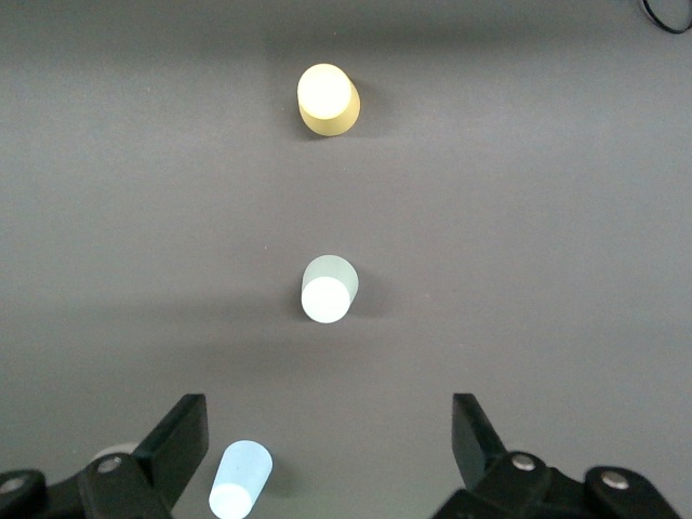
Q: Looking at this photo, what's the depth of the surface at (341,151)? (Unit: centimeters) Tell me briefly.
A: I'd estimate 53.5 centimeters.
Q: Looking at this photo, what's the depth of the surface at (255,181)? (Unit: centimeters) Tell me briefly.
A: I'd estimate 54.5 centimeters.
Q: Looking at this photo, what's the depth of the surface at (398,130)? (Unit: centimeters) Tell me briefly.
A: I'd estimate 52.8 centimeters.
Q: Looking at this photo, what's the depth of the surface at (177,72)? (Unit: centimeters) Tell me briefly.
A: I'd estimate 52.1 centimeters.
Q: Looking at this photo, what's the depth of the surface at (607,85)? (Unit: centimeters) Tell me briefly.
A: I'd estimate 51.1 centimeters.
